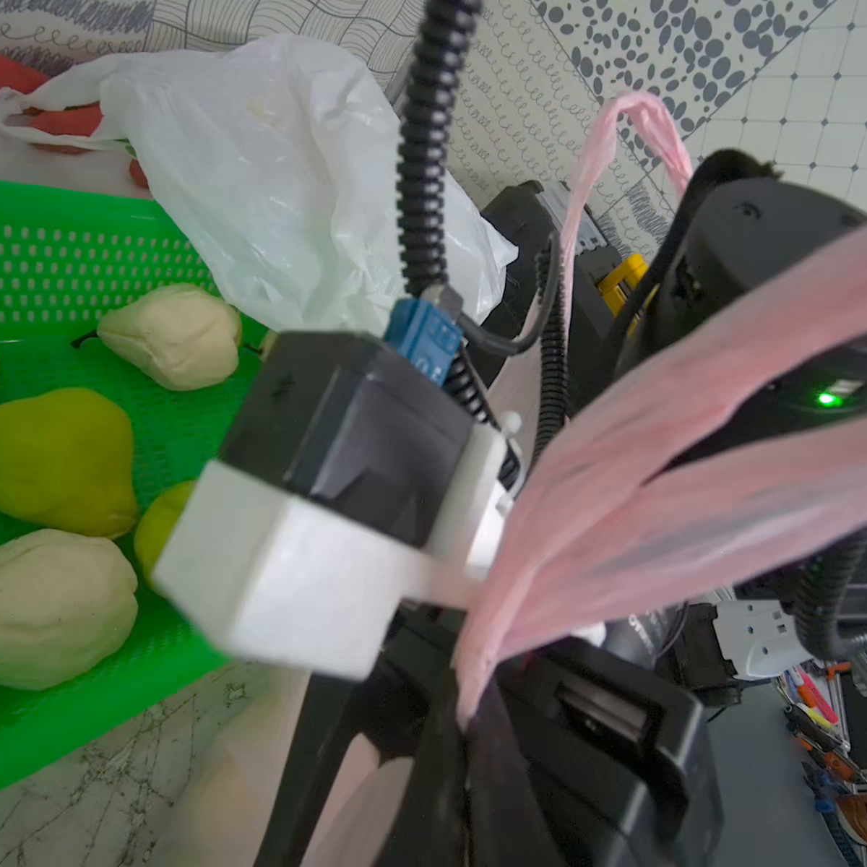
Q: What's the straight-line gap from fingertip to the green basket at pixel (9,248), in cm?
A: 34.7 cm.
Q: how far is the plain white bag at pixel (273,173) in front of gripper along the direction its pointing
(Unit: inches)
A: 13.4 in.
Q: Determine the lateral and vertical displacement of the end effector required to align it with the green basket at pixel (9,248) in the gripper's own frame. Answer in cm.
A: Left: 26.0 cm / up: 4.6 cm.
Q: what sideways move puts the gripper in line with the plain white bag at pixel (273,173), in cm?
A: Left: 14.5 cm.
